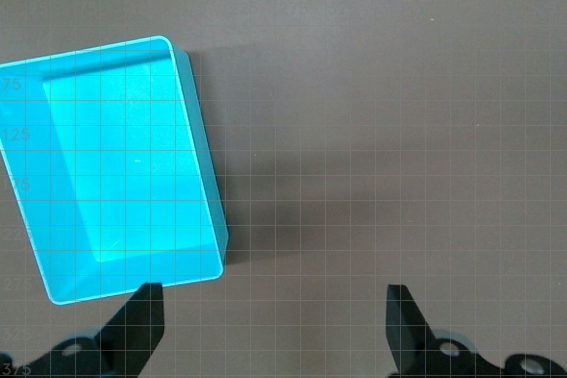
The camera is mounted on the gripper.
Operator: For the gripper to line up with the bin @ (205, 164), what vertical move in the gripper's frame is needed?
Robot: 0.7 cm up
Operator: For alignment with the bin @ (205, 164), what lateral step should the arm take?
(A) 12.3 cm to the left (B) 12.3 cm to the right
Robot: A
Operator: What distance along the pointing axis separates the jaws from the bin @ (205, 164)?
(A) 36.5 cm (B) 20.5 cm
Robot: A
